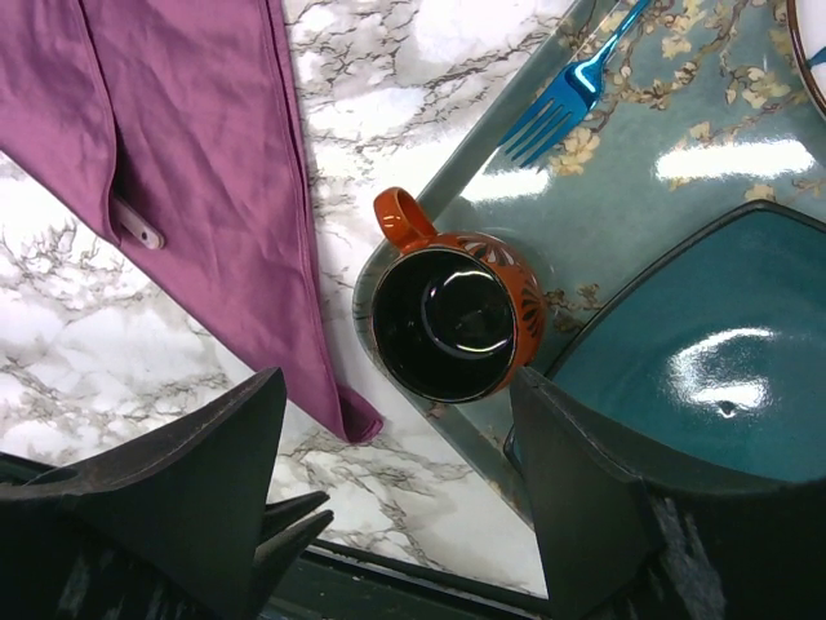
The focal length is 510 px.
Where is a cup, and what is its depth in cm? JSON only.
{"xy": [457, 313], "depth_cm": 27.0}
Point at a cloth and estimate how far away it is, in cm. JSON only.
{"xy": [152, 109], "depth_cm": 34.7}
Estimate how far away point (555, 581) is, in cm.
10.2
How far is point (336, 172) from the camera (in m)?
0.307
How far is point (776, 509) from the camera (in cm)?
4.3
